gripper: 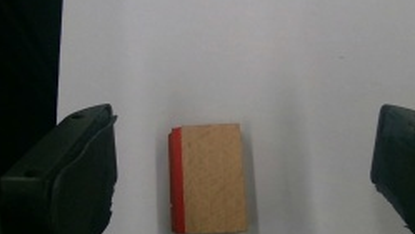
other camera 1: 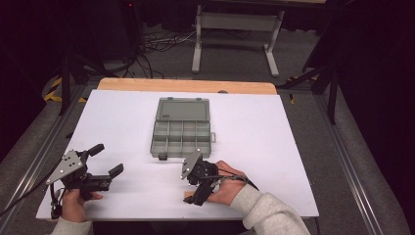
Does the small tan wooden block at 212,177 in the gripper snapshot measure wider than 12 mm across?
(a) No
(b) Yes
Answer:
(b) Yes
